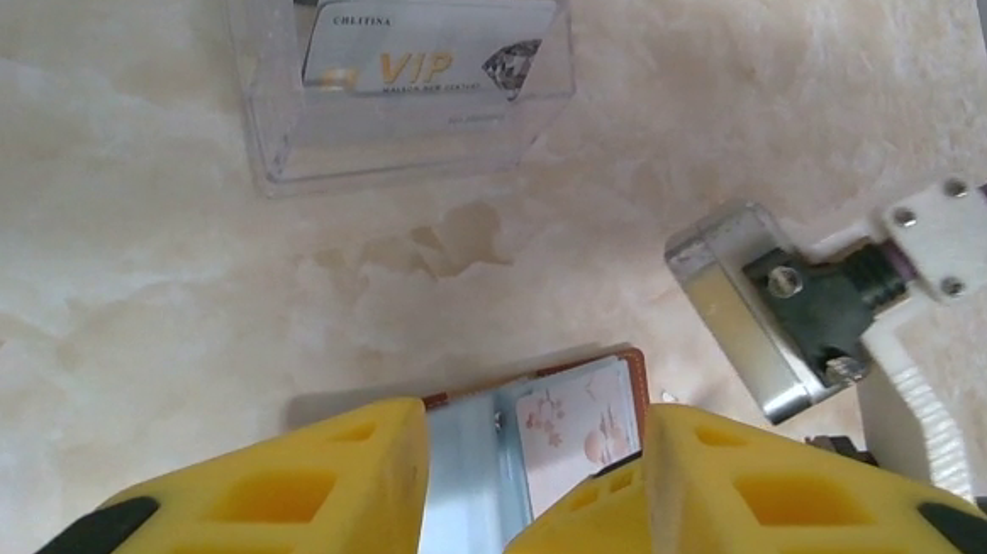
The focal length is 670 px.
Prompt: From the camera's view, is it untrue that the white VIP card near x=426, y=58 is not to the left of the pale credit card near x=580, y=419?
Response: Yes

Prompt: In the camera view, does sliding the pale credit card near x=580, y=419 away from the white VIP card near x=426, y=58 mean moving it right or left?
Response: Right

